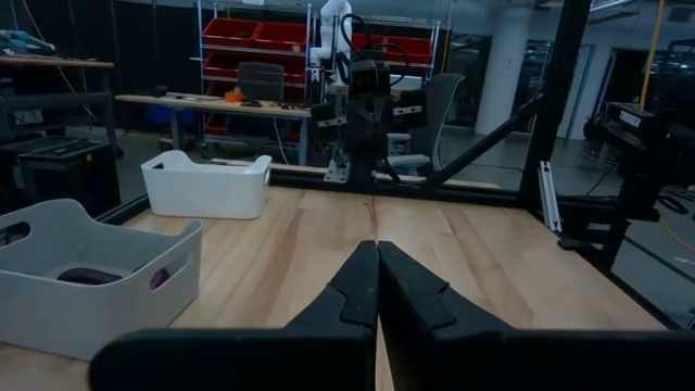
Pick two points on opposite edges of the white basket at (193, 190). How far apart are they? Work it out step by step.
Physical size ≈ 18.5 cm
Opposite edges: (145, 181), (266, 187)
Size in the image = √((266 - 145)² + (187 - 181)²) = 121 px
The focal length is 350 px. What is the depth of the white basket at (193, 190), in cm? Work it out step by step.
Distance = focal length × physical size / size in the image = 350 × 18.5 / 121 = 53.5 cm
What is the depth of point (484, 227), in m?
0.636
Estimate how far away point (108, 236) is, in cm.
40.0
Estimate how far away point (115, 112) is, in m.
3.983
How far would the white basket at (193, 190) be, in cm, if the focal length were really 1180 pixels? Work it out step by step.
Distance = focal length × physical size / size in the image = 1180 × 18.5 / 121 = 180.4 cm
